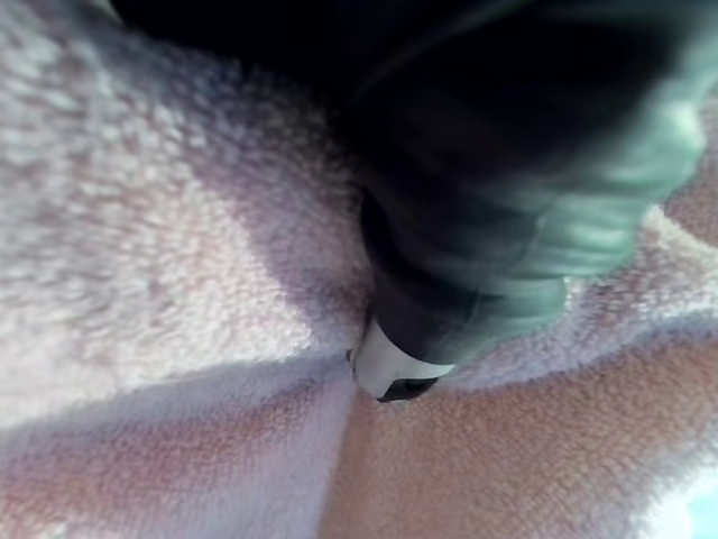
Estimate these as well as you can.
[request] Along the viewing direction, how far away is point (x=153, y=246)?
[reply] 7.6 cm
[request] Along the viewing direction, how far away is point (x=255, y=198)?
[reply] 7.7 cm
[request] Along the viewing direction, how far away is point (x=558, y=234)?
[reply] 6.2 cm
[request] Along the viewing direction, how far away is point (x=429, y=350)?
[reply] 7.3 cm
